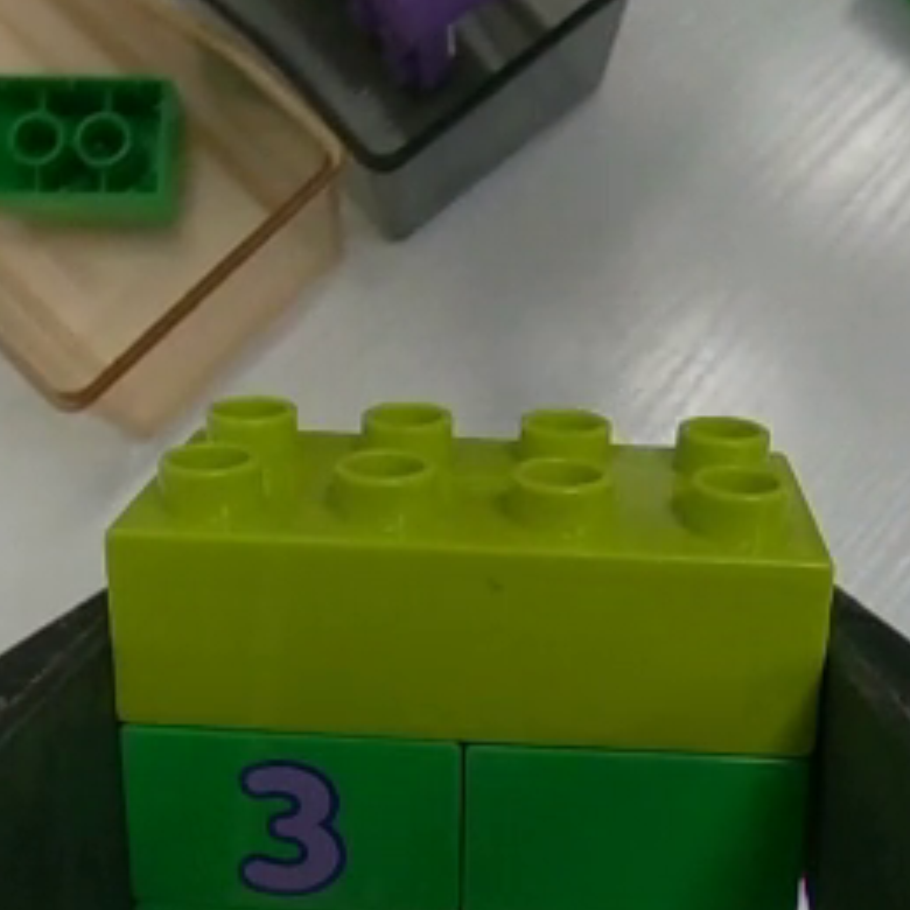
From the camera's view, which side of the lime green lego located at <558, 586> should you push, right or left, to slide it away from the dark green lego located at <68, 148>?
Left

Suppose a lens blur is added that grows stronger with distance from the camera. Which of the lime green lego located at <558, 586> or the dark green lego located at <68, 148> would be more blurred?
The dark green lego

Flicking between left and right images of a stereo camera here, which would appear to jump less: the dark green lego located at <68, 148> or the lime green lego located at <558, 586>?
The dark green lego

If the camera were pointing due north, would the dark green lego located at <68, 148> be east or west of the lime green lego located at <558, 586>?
West

